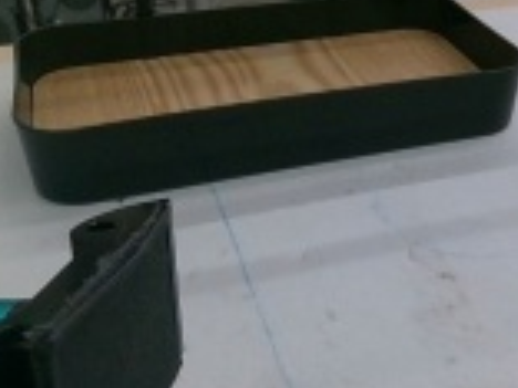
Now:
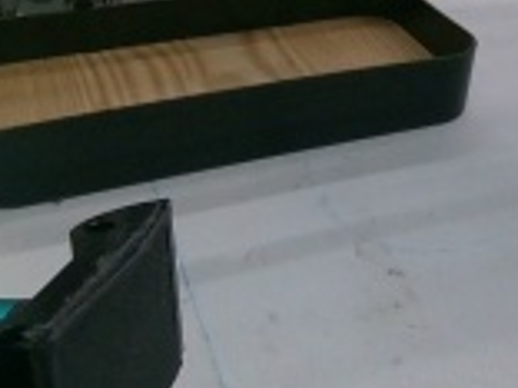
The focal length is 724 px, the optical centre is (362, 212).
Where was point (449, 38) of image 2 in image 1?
[496, 52]
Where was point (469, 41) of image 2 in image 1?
[517, 55]
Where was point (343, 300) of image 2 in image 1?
[398, 300]
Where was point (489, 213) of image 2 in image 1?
out of view
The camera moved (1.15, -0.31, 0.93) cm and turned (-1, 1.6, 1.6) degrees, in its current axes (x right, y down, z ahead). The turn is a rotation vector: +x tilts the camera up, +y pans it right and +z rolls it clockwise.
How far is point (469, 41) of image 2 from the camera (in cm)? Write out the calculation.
In image 1: (517, 55)
Lens distortion: small
Corrected for the turn = (517, 55) rotated by (1, -1.6, -1.6) degrees = (492, 39)
Shift in x = 492 - 469 = 23 px
Pixels from centre = 492 - 362 = 130 px
Depth = (focal length * move right - pixels from centre * move ahead) / shift = (724 * 1.15 - 130 * 0.93) / 23 = (832.6 - 120.9) / 23 = 711.7 / 23 = 30.9 cm
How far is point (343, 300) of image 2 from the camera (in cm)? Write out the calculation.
In image 1: (398, 300)
Lens distortion: small
Corrected for the turn = (398, 300) rotated by (1, -1.6, -1.6) degrees = (380, 286)
Shift in x = 380 - 343 = 37 px
Pixels from centre = 380 - 362 = 18 px
Depth = (focal length * move right - pixels from centre * move ahead) / shift = (724 * 1.15 - 18 * 0.93) / 37 = (832.6 - 16.74) / 37 = 815.86 / 37 = 22.1 cm
